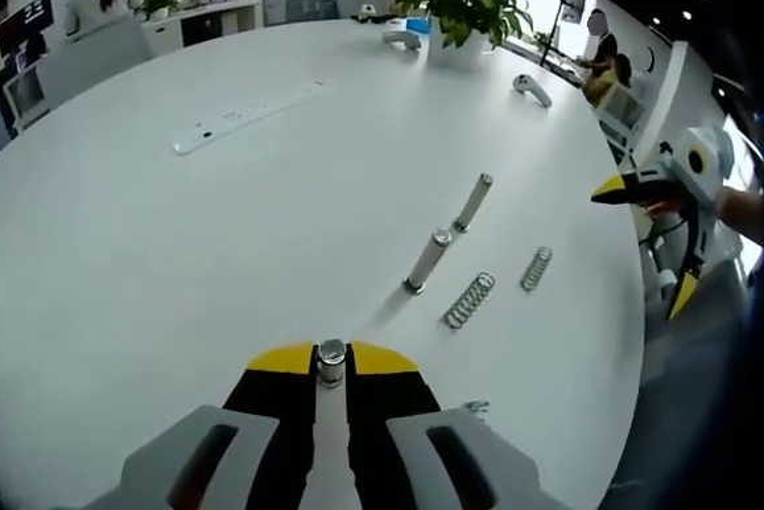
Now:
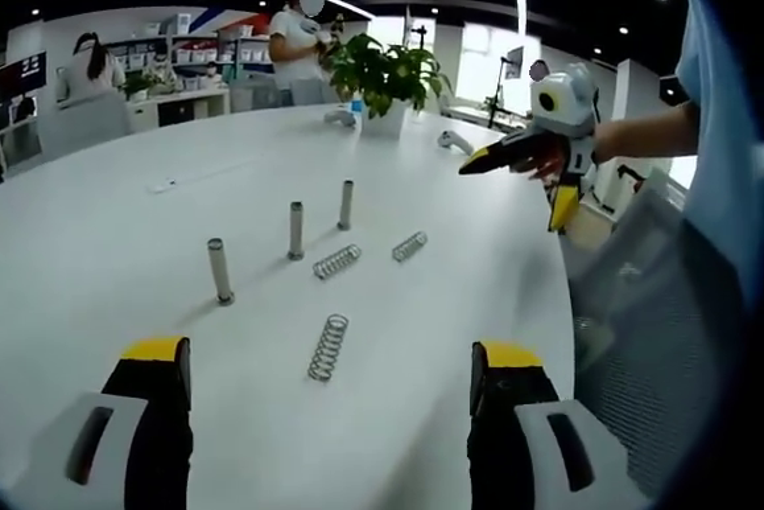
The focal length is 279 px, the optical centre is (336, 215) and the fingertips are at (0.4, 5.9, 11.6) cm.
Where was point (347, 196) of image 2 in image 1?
[478, 195]
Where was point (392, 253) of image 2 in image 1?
[521, 281]
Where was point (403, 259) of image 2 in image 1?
[533, 288]
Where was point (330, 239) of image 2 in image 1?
[448, 250]
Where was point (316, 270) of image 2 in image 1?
[447, 317]
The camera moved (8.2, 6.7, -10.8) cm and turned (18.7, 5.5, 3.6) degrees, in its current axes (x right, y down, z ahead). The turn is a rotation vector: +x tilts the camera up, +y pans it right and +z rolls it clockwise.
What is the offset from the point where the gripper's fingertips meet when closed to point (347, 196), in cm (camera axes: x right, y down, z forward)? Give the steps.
Same point in image 1: (478, 195)
Lens distortion: too large to triangulate
Estimated depth ≈ 31.6 cm
Right of the camera = (x - centre x) * depth / focal length = (347 - 336) * 31.6 / 279 = 1.2 cm
Down from the camera = (y - centre y) * depth / focal length = (196 - 215) * 31.6 / 279 = -2.2 cm
Offset = (right, down, depth) - fingertips = (1.2, -2.2, 31.6) - (0.4, 5.9, 11.6) = (0.8, -8.1, 20.0) cm
Between the fingers? no
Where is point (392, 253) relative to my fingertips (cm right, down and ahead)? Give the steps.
Same point in image 1: (521, 281)
Lens distortion: too large to triangulate
Estimated depth ≈ 28.6 cm
Right of the camera = (x - centre x) * depth / focal length = (392 - 336) * 28.6 / 279 = 5.7 cm
Down from the camera = (y - centre y) * depth / focal length = (253 - 215) * 28.6 / 279 = 3.9 cm
Offset = (right, down, depth) - fingertips = (5.7, 3.9, 28.6) - (0.4, 5.9, 11.6) = (5.3, -2.0, 17.0) cm
Between the fingers? no
